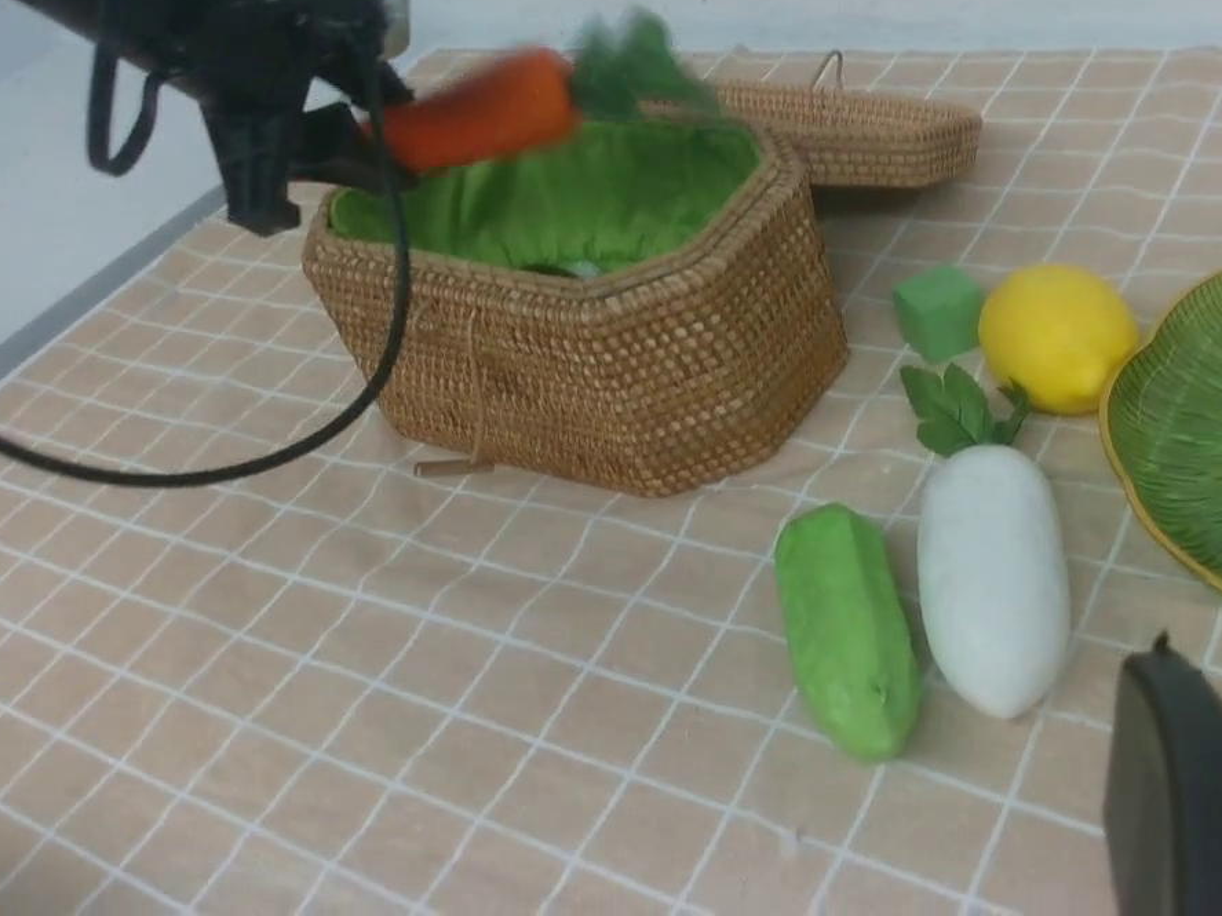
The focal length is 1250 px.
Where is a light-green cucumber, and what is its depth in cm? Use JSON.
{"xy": [846, 628], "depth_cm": 48.0}
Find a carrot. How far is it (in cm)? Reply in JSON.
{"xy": [503, 112], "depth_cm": 54.1}
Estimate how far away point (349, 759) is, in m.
0.548
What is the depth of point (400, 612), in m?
0.609
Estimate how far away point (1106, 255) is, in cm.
67.8
